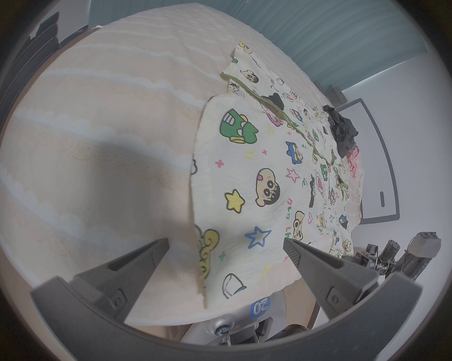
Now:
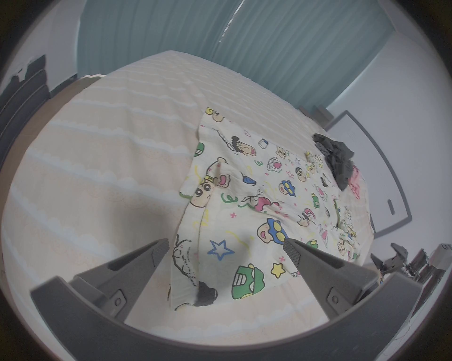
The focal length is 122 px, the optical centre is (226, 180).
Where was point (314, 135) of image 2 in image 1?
[324, 106]
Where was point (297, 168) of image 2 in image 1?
[304, 110]
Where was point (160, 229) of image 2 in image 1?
[207, 86]
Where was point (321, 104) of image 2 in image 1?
[337, 86]
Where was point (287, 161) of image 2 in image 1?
[298, 101]
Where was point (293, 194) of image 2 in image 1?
[300, 121]
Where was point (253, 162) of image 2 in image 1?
[272, 87]
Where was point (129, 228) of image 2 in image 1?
[183, 78]
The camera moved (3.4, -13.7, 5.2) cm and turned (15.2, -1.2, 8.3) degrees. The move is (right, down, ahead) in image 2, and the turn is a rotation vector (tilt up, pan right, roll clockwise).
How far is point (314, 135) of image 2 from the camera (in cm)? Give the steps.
Same point in image 1: (324, 106)
Lens distortion: too large to triangulate
Depth by eye: about 68.7 cm
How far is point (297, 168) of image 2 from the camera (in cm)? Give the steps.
Same point in image 1: (304, 110)
Lens distortion: too large to triangulate
Depth by eye: about 31.5 cm
